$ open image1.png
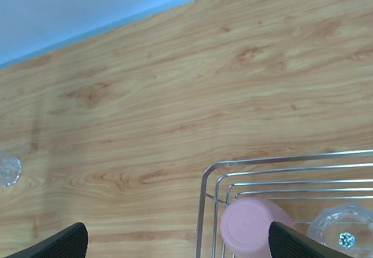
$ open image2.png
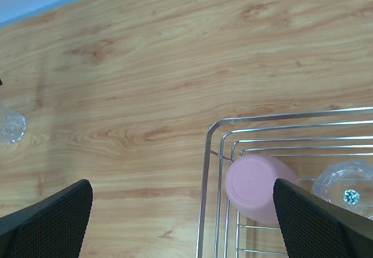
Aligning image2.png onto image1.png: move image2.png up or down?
down
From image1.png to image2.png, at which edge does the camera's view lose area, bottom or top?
top
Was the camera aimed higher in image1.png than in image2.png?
yes
